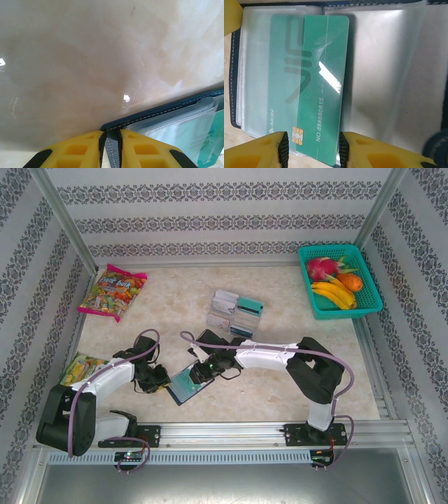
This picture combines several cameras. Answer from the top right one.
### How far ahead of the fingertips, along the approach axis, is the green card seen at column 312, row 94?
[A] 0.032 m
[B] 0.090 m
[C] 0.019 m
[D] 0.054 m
A

